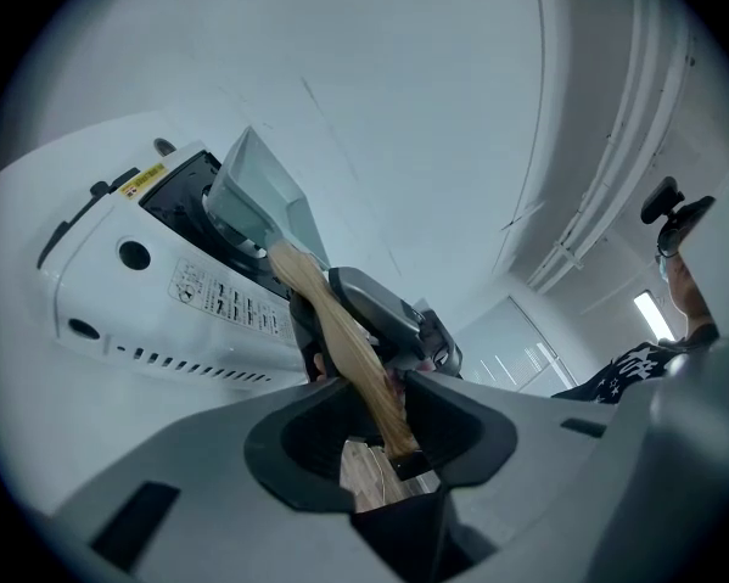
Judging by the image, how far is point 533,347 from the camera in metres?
1.92

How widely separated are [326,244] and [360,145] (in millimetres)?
378

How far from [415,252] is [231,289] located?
988mm

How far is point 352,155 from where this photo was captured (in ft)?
1.61

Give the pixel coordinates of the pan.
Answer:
[247, 196]

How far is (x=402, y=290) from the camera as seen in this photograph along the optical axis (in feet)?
4.17

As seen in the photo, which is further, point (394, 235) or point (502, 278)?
point (502, 278)

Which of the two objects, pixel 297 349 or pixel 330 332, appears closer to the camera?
pixel 330 332

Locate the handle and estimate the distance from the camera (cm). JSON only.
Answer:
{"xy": [335, 321], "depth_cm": 9.7}

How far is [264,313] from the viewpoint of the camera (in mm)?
169

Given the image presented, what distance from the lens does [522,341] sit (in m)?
2.03

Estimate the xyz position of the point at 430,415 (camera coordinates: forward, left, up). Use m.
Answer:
(0.071, -0.029, -0.057)

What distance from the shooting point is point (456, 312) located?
2.46m

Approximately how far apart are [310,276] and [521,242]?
2604 mm

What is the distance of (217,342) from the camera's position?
113 mm

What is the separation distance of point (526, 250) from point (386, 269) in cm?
242.9

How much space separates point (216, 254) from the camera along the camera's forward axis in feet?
0.48

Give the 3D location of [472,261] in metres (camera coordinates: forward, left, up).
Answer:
(1.467, -0.962, 0.269)

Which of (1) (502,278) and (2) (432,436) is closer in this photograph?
(2) (432,436)

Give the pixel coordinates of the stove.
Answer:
(141,298)
